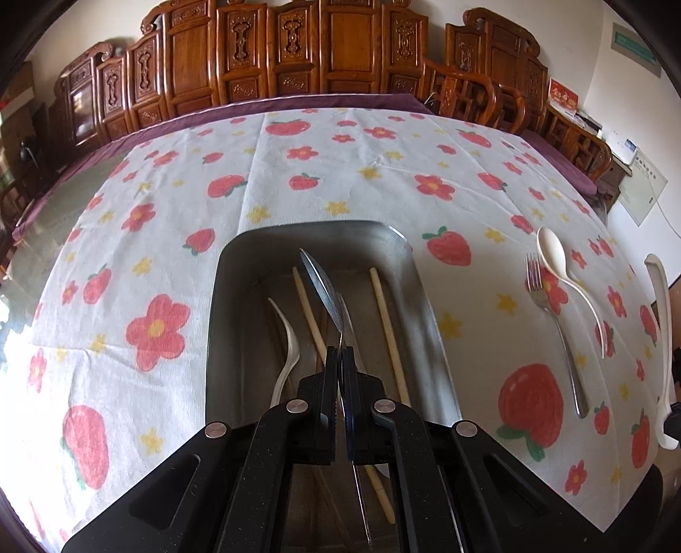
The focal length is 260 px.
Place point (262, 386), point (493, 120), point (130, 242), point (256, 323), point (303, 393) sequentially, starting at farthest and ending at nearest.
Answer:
1. point (493, 120)
2. point (130, 242)
3. point (256, 323)
4. point (262, 386)
5. point (303, 393)

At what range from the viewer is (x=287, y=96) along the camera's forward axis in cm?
89.3

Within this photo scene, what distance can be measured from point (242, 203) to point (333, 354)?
22.4 cm

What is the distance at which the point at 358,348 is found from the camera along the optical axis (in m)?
0.182

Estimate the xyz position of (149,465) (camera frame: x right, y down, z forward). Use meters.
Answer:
(-0.138, 0.127, 0.118)

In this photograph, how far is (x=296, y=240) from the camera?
0.181 metres

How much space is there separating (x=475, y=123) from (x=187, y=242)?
0.874 meters

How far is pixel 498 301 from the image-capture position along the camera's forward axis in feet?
0.689

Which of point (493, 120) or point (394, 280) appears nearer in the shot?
point (394, 280)

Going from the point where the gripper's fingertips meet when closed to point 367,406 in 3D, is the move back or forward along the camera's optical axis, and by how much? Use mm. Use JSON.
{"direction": "back", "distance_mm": 46}

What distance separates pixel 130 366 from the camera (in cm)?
15.9

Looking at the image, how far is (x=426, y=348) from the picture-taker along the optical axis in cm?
14.6

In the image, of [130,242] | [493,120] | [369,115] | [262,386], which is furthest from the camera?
[493,120]

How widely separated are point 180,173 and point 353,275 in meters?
0.315

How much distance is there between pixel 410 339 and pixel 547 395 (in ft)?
0.466

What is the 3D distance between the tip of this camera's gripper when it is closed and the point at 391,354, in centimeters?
5.9

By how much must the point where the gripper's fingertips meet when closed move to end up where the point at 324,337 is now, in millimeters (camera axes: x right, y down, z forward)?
(-11, 0, 54)

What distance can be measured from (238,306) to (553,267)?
32.7cm

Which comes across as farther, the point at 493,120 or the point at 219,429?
the point at 493,120

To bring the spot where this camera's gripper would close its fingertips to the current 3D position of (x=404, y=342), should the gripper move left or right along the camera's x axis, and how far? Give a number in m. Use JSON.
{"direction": "right", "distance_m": 0.047}

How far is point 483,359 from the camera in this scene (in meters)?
0.179

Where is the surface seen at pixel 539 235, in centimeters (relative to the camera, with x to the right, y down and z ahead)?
(22.9, -6.2, 23.3)

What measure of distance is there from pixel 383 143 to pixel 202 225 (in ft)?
0.967

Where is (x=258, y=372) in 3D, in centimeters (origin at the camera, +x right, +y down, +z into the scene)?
(-5.6, 5.7, 16.8)

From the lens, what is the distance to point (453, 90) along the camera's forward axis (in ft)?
2.215

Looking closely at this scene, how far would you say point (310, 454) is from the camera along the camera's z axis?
0.068 metres

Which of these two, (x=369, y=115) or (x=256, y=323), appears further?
(x=369, y=115)
